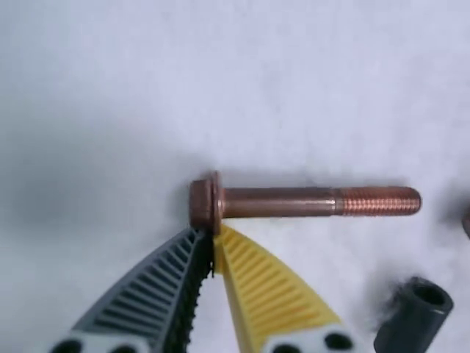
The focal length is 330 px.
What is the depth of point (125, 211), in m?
0.118
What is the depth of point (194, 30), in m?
0.093
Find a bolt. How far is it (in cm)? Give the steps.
Pixel: (308, 201)
Opposite edges: (189, 202), (421, 202)
Size in pixels = 421 − 189 = 232 px
Real size ≈ 7.8 cm
Distance = focal length × real size / size in pixels = 330 × 7.8 / 232 = 11.1 cm
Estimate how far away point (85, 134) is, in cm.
10.6
